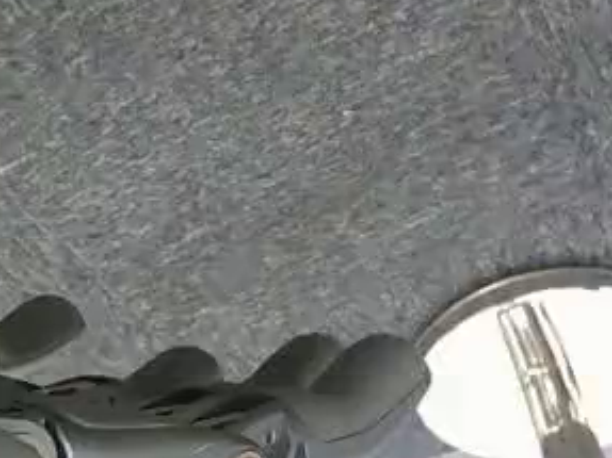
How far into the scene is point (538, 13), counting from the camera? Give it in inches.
31.1 inches.

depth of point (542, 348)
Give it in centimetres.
100.5 centimetres.

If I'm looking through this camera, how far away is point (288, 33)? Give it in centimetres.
77.4 centimetres.

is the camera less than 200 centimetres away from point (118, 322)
Yes.

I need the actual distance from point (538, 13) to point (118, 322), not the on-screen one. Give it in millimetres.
522 millimetres.

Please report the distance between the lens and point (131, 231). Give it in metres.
0.903 metres.

